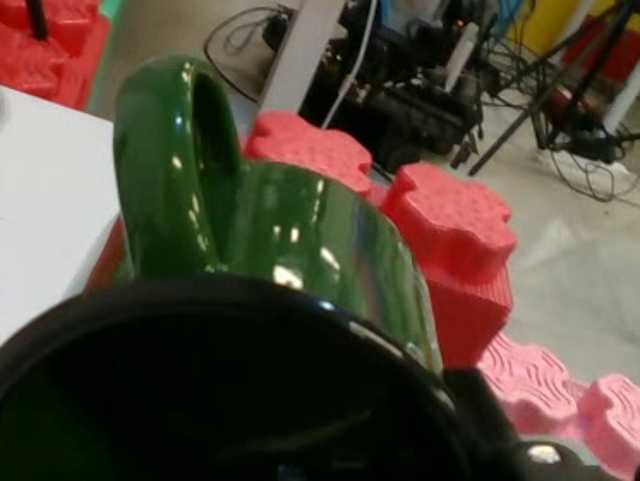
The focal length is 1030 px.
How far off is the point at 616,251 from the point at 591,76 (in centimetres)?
43.9

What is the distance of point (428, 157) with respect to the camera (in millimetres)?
2299

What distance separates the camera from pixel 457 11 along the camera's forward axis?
7.408 ft

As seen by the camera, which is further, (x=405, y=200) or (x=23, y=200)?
(x=405, y=200)

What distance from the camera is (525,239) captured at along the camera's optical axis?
2238 millimetres

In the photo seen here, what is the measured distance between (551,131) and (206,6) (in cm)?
90.0

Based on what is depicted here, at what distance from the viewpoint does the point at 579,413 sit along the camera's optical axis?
3.746ft

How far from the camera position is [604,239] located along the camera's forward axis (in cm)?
238.4

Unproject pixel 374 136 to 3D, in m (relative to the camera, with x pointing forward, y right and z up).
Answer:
(2.186, 0.115, 0.218)

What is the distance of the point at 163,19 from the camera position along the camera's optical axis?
240.9 centimetres

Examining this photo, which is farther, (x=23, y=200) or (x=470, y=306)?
(x=470, y=306)

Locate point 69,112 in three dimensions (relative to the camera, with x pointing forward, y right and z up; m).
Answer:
(0.793, -0.194, 0.099)

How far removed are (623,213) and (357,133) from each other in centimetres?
75.4

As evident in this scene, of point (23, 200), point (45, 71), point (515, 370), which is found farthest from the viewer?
point (515, 370)

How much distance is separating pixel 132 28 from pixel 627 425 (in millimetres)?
1547

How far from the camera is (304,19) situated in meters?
1.34

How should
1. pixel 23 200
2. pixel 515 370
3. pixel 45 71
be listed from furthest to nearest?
pixel 515 370
pixel 45 71
pixel 23 200

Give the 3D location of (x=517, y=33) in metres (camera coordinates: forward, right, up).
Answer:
(3.229, 0.598, 0.631)

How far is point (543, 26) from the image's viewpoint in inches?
129.68

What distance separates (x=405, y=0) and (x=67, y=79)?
135.5cm

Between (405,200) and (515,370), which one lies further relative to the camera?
(515,370)

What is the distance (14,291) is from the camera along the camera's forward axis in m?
0.60

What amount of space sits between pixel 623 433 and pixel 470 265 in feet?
0.88
